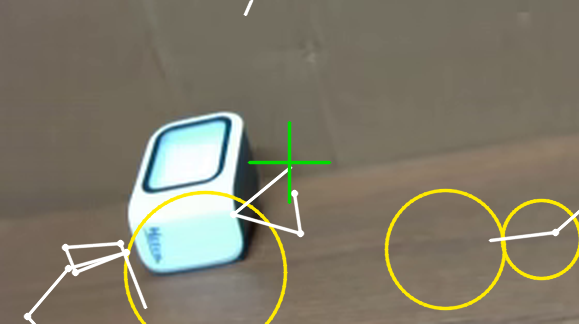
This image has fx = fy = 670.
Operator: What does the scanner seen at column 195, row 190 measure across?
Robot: 11.1 centimeters
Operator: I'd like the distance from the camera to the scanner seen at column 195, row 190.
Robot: 52.7 centimeters
